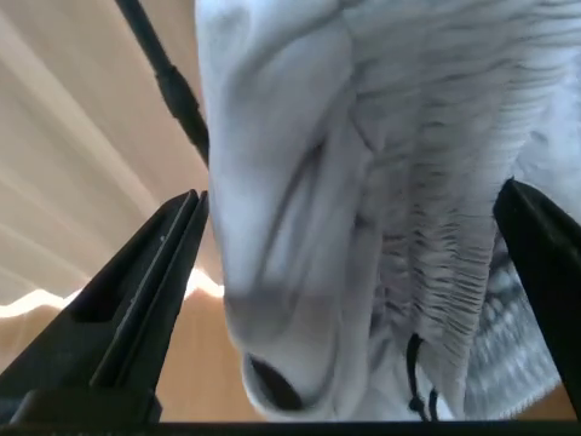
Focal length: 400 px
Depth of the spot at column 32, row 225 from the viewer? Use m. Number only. 0.932
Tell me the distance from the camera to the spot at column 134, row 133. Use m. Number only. 0.702
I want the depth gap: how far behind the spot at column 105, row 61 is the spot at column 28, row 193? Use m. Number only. 0.260
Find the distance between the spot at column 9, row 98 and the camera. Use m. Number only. 0.627
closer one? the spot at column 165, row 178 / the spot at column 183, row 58 spot at column 183, row 58
